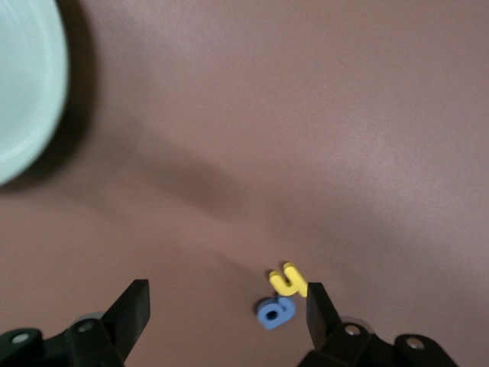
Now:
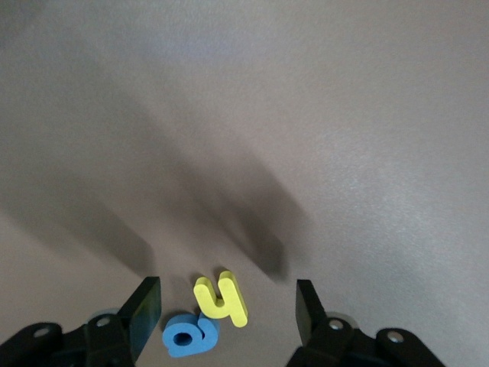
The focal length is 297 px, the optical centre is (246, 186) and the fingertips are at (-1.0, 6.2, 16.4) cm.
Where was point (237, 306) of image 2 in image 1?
[301, 283]
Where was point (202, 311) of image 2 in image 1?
[279, 293]
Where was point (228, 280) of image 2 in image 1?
[290, 268]
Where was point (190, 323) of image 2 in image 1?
[274, 303]
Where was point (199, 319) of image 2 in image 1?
[279, 299]
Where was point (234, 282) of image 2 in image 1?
[294, 268]
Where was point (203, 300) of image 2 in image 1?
[278, 285]
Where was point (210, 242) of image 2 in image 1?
[271, 244]
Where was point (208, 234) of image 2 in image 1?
[269, 241]
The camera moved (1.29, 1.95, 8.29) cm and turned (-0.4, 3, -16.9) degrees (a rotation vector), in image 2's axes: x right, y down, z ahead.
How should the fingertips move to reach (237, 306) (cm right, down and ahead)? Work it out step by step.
Match in image 1: (301, 283)
Lens distortion: small
Without the rotation = (301, 283) rotated by (0.4, -3, 16.9) degrees = (255, 290)
Parallax in x = 255 - 237 = 18 px
Pixels from centre = 255 - 246 = 9 px
Depth = (focal length * move right - pixels from centre * move ahead) / parallax = (297 * 1.29 - 9 * 8.29) / 18 = (383.13 - 74.61) / 18 = 308.52 / 18 = 17.1 cm
Right of the camera = (x - centre x) * depth / focal length = (237 - 246) * 17.1 / 297 = -0.5 cm
Down from the camera = (y - centre y) * depth / focal length = (306 - 186) * 17.1 / 297 = 6.9 cm
Offset = (right, down, depth) - fingertips = (-0.5, 6.9, 17.1) - (-1.0, 6.2, 16.4) = (0.5, 0.7, 0.7) cm
If I closed now, would that point be between the fingertips? maybe
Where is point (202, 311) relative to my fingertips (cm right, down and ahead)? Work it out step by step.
Match in image 1: (279, 293)
Lens distortion: small
Without the rotation = (279, 293) rotated by (0.4, -3, 16.9) degrees = (231, 293)
Parallax in x = 231 - 202 = 29 px
Pixels from centre = 231 - 246 = -15 px
Depth = (focal length * move right - pixels from centre * move ahead) / parallax = (297 * 1.29 - (-15) * 8.29) / 29 = (383.13 - (-124.35)) / 29 = 507.48 / 29 = 17.5 cm
Right of the camera = (x - centre x) * depth / focal length = (202 - 246) * 17.5 / 297 = -2.6 cm
Down from the camera = (y - centre y) * depth / focal length = (311 - 186) * 17.5 / 297 = 7.4 cm
Offset = (right, down, depth) - fingertips = (-2.6, 7.4, 17.5) - (-1.0, 6.2, 16.4) = (-1.6, 1.2, 1.1) cm
If I closed now, would that point be between the fingertips? maybe
